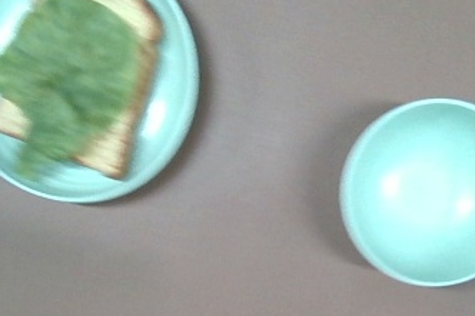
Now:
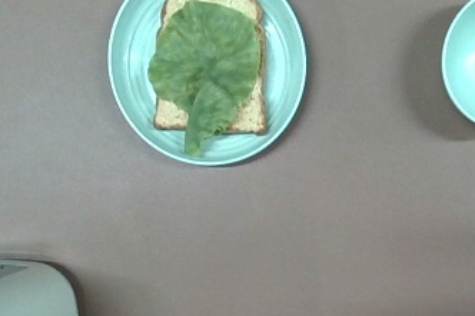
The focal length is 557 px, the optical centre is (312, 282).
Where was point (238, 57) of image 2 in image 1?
[106, 78]
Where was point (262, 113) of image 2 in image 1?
[121, 154]
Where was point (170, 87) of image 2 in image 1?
[15, 86]
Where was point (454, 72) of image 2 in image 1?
[364, 182]
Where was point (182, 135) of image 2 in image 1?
[21, 145]
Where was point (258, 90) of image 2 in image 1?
[123, 125]
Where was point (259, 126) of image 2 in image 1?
[113, 169]
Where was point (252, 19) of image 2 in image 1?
[140, 37]
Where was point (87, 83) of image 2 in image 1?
out of view
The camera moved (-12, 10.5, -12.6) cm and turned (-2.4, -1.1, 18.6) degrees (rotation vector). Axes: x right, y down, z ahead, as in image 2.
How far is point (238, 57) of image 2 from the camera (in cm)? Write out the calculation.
Match in image 1: (106, 78)
Lens distortion: small
With the camera's turn undone = (106, 78) rotated by (2.4, 1.1, -18.6) degrees = (57, 129)
Disparity in x = 57 - 238 = -181 px
Pixels from centre = 57 - 312 = -255 px
Depth = (focal length * move right - pixels from centre * move ahead) / disparity = (557 * (-12) - (-255) * (-12.6)) / (-181) = (-6684 - 3213) / (-181) = -9897 / (-181) = 54.7 cm
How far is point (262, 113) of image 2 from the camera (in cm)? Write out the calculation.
Match in image 1: (121, 154)
Lens distortion: small
With the camera's turn undone = (121, 154) rotated by (2.4, 1.1, -18.6) degrees = (97, 197)
Disparity in x = 97 - 262 = -165 px
Pixels from centre = 97 - 312 = -215 px
Depth = (focal length * move right - pixels from centre * move ahead) / disparity = (557 * (-12) - (-215) * (-12.6)) / (-165) = (-6684 - 2709) / (-165) = -9393 / (-165) = 56.9 cm
